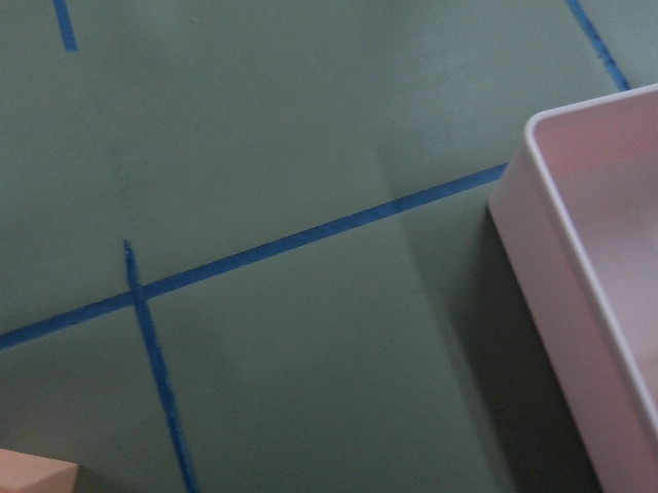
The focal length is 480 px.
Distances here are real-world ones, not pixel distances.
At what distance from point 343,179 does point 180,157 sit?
125 millimetres

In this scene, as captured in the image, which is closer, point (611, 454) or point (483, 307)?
point (611, 454)

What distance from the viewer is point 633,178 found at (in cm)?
35.2

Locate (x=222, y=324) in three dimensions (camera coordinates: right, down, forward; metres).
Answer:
(-0.075, 0.052, 0.334)

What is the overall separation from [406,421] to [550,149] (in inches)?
7.77

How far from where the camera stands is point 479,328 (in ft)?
1.08

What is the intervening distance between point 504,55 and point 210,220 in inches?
10.42

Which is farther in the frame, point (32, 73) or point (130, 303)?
point (32, 73)

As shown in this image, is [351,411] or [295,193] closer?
[351,411]

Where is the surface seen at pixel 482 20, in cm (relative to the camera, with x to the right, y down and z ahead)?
(12.5, -18.7, 39.0)

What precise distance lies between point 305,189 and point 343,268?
6.6 cm

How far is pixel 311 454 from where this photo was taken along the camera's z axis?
0.31 metres

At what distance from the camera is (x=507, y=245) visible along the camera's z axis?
334 millimetres

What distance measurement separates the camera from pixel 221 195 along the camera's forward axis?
356 mm

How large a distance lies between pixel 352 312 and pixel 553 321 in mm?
128

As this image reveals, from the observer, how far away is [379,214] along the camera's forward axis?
1.147 feet

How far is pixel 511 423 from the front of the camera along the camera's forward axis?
0.31 meters

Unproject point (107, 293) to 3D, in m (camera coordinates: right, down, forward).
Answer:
(-0.158, 0.031, 0.339)

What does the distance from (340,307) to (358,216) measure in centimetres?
6.8

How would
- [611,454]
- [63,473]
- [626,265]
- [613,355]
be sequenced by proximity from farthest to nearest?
[626,265] → [63,473] → [611,454] → [613,355]

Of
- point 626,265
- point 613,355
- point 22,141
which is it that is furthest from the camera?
point 22,141

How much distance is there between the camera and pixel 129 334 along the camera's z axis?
0.33 m

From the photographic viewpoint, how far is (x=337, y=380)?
324 millimetres
